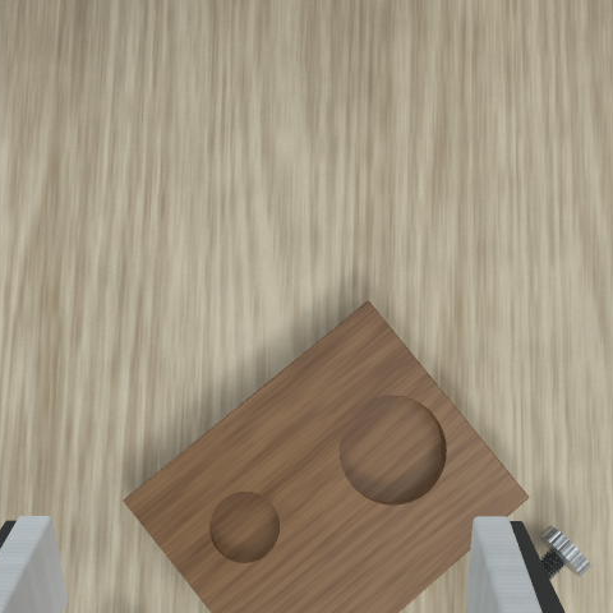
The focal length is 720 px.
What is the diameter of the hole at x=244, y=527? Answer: 2.5 cm.
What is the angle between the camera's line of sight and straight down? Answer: 7 deg.
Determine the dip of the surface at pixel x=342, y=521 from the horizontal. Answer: 0 deg.
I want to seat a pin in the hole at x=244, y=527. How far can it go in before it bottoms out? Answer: 0.5 cm.
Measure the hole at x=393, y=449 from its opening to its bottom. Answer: 0.7 cm.
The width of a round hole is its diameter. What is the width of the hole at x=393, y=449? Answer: 3.9 cm.
